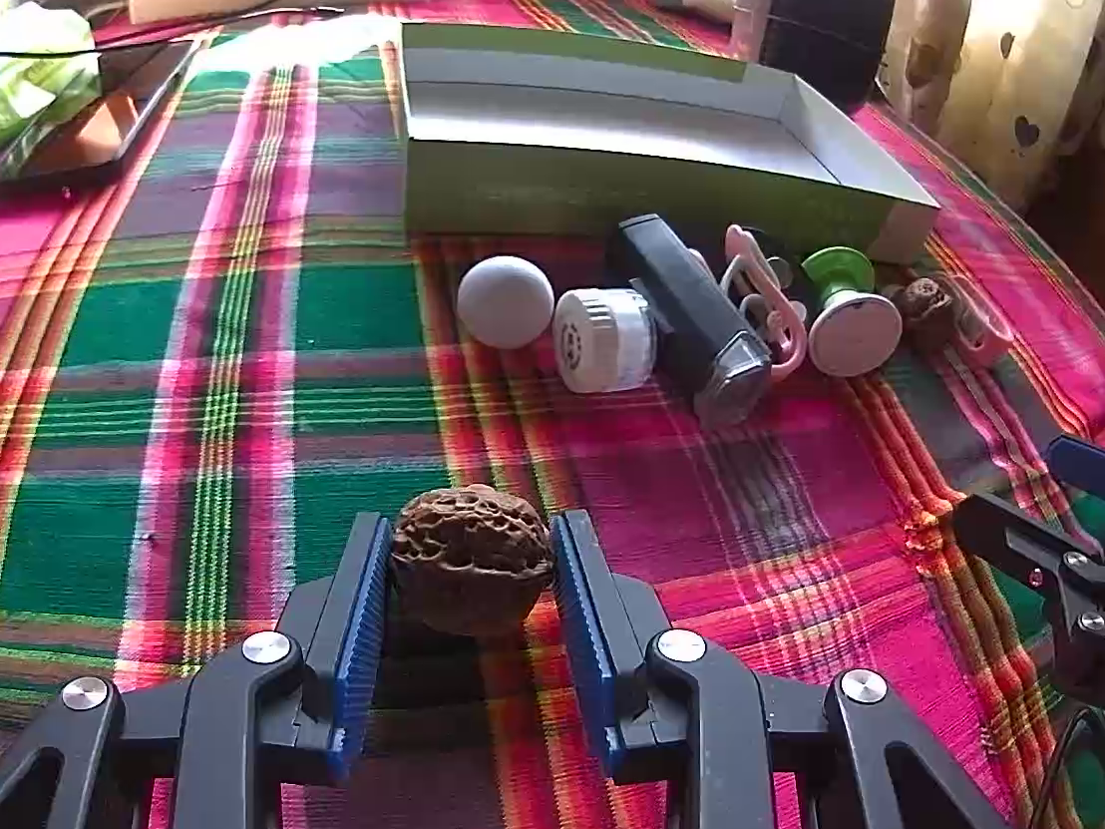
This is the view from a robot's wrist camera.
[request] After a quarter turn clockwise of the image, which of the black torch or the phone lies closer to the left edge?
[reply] the black torch
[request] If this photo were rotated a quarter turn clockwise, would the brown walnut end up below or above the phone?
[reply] below
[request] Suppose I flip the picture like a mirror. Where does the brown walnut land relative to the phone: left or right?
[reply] left
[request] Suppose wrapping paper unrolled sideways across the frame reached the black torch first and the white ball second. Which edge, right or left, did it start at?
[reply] right
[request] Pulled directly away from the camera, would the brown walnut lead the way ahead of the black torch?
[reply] no
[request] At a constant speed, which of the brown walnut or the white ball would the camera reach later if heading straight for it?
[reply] the white ball
